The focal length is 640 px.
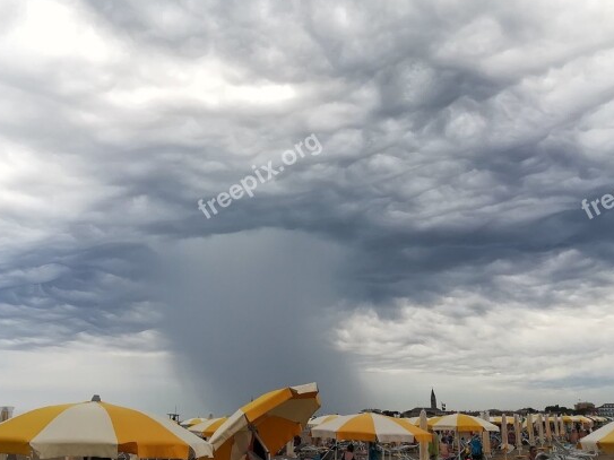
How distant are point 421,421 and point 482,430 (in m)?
3.10

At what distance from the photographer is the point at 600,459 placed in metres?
35.1

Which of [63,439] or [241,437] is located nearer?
[63,439]

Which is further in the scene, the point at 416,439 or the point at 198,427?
the point at 198,427

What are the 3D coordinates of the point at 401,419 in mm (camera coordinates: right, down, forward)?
(2305, 4655, 15842)

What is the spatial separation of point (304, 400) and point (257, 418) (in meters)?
0.94

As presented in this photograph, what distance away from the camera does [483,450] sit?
97.3 ft

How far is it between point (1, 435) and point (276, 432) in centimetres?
458

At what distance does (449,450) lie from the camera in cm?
3679

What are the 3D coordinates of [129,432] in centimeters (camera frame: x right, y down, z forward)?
(-201, 230, 729)

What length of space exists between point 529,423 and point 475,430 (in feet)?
62.0

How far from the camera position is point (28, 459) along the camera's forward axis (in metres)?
27.8

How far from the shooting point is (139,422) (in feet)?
25.0

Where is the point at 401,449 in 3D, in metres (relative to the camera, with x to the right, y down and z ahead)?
(5.20, 12.12, 35.78)

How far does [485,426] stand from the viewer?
2524 centimetres

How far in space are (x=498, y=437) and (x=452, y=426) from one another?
86.6 ft

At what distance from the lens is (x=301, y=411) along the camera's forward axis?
10.3 meters

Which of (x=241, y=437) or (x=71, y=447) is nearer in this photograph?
(x=71, y=447)

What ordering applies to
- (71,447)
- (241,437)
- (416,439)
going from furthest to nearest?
(416,439), (241,437), (71,447)

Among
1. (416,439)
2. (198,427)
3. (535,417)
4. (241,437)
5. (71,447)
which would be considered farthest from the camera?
(535,417)

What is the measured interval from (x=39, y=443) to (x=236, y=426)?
2722 mm

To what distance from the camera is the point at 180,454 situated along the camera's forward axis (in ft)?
24.0

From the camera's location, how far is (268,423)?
34.4 ft
